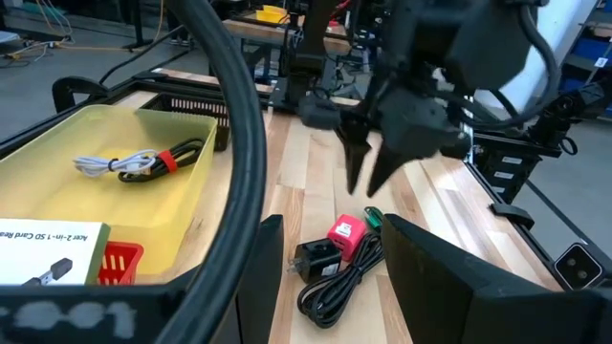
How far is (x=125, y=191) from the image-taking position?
39.5 cm

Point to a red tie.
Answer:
(167,161)

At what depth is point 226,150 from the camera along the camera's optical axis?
530mm

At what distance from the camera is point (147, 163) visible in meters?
0.394

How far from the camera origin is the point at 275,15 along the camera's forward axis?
211.4 centimetres

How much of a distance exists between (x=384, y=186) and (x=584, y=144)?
4630 millimetres

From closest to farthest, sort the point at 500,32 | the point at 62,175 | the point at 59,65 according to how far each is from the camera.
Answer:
the point at 500,32 → the point at 62,175 → the point at 59,65

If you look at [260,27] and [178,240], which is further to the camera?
[260,27]

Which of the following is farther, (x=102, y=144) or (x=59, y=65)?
(x=59, y=65)

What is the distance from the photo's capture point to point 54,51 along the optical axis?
3.397 meters

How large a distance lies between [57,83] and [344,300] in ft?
2.120

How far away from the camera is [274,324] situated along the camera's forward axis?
27.5 centimetres

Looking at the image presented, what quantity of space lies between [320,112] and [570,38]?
510.9 cm

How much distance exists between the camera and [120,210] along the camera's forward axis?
1.194 feet

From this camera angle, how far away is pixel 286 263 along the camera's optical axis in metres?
0.338

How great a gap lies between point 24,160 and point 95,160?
0.073 metres

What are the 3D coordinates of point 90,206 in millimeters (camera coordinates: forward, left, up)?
(362, 257, -37)

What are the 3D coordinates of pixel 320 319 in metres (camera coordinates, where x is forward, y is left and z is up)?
(0.273, -0.011, -0.128)
